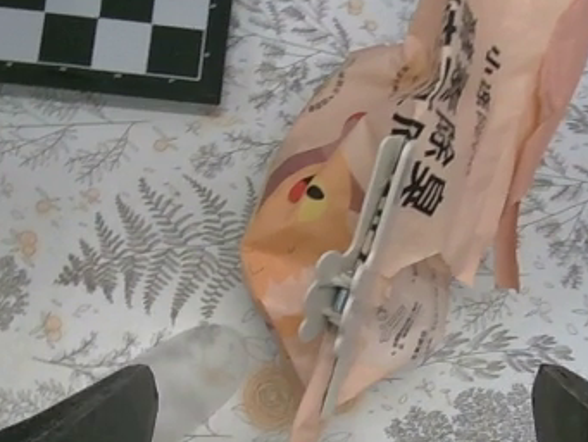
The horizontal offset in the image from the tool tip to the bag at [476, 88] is 6.1 centimeters to the right.
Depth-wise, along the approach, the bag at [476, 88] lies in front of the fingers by 20.0 centimeters.
